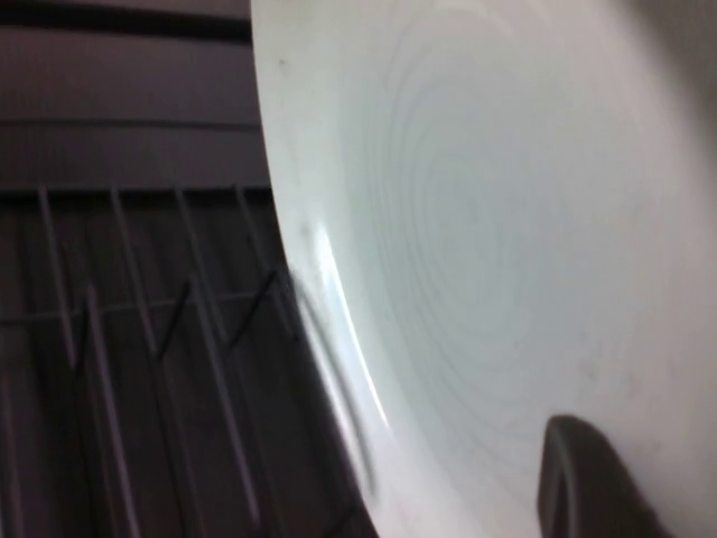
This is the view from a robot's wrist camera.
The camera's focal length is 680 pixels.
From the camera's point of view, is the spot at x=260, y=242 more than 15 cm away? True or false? true
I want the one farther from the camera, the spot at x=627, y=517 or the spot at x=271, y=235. the spot at x=271, y=235
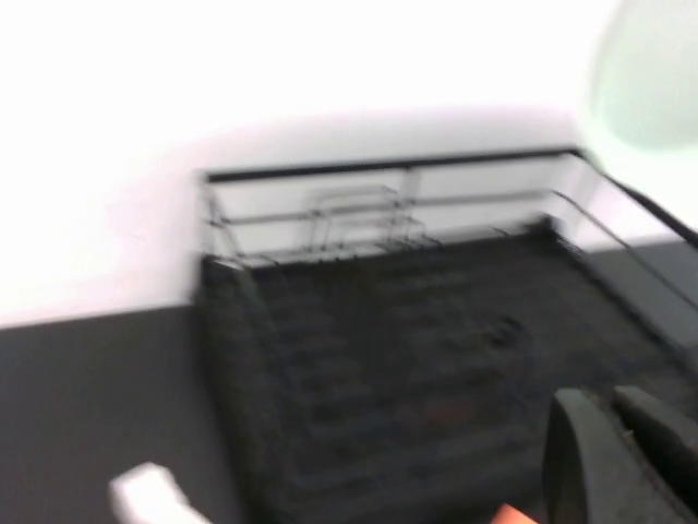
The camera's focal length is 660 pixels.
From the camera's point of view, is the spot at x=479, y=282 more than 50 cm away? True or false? true
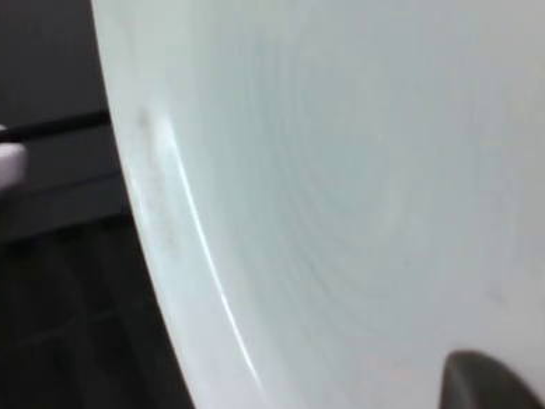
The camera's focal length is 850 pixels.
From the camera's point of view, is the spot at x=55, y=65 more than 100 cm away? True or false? false
